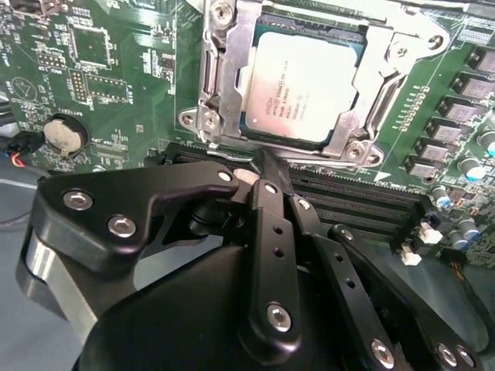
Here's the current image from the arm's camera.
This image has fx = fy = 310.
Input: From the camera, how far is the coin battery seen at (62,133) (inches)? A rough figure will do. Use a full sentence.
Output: The coin battery seen at (62,133) appears at a camera distance of 6 in.
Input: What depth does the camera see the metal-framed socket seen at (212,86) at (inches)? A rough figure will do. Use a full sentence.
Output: In this image, the depth of the metal-framed socket seen at (212,86) is roughly 5 in.
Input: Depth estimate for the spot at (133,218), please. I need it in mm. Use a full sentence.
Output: The camera sees the spot at (133,218) at a depth of 76 mm.
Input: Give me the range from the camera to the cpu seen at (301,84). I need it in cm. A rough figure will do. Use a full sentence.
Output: From the lens, the cpu seen at (301,84) is about 13 cm away.
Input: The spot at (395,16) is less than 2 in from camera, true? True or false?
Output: false
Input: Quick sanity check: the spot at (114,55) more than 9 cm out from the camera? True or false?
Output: true
